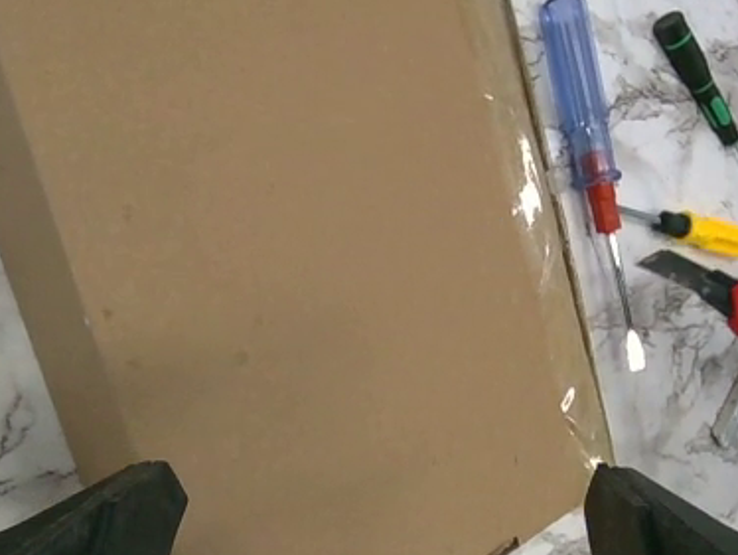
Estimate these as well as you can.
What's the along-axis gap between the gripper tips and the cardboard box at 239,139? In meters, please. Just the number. 0.112
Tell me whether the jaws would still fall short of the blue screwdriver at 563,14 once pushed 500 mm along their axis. No.
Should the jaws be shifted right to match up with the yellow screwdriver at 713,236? Yes.
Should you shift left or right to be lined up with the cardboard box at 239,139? left
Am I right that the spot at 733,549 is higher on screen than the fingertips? No.
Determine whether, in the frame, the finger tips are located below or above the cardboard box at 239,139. Below.
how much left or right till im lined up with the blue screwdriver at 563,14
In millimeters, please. 81 to the right
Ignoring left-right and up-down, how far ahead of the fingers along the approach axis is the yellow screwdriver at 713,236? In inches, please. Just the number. 11.1
